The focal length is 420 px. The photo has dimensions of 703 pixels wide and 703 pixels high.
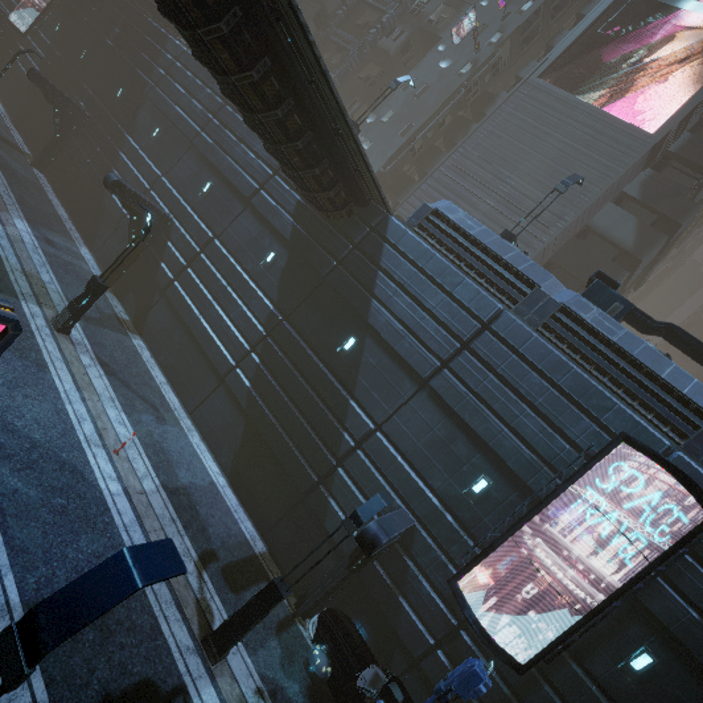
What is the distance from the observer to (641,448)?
11.7 meters

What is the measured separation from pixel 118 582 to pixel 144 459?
11587 mm

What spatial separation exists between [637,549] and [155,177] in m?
25.4

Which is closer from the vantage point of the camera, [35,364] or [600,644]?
[600,644]

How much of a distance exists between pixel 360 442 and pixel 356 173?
10443 mm

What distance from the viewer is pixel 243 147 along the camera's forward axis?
67.2 feet

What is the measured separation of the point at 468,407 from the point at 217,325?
1104cm

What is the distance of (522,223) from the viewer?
2645cm

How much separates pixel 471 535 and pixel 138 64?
31430 millimetres

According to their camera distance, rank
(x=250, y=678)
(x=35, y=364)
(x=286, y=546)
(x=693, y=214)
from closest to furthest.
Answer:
1. (x=250, y=678)
2. (x=35, y=364)
3. (x=286, y=546)
4. (x=693, y=214)

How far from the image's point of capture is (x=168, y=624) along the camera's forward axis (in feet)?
32.3

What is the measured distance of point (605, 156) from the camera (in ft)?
84.6

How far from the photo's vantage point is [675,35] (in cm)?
3987

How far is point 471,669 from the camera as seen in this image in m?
7.82

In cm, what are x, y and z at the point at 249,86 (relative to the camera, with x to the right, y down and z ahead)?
(-276, -711, 1108)

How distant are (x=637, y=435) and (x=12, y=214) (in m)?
26.3

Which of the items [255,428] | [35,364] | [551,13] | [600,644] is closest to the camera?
[600,644]

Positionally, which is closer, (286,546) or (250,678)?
(250,678)

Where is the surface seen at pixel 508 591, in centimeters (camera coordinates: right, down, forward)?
(449, 692, 1265)

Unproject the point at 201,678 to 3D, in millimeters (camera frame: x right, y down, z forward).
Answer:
(-3440, 7447, 9540)

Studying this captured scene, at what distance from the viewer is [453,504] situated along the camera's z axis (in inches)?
543

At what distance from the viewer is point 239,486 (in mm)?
16369

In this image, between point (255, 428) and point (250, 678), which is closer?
point (250, 678)
